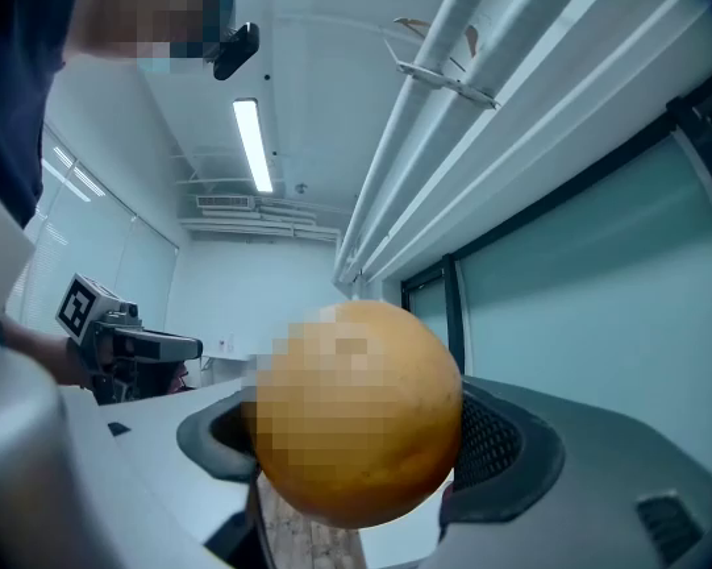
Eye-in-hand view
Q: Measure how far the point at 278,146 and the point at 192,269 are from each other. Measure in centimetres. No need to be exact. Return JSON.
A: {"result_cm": 258}
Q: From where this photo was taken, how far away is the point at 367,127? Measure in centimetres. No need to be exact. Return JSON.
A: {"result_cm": 191}
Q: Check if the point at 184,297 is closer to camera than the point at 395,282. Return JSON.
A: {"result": false}
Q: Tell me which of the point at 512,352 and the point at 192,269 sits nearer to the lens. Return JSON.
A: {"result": "point at 512,352"}
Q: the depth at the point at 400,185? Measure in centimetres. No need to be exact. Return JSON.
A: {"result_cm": 114}
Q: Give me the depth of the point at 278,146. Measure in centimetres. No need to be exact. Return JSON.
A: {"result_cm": 217}
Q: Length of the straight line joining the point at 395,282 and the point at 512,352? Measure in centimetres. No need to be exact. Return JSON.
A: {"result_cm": 164}
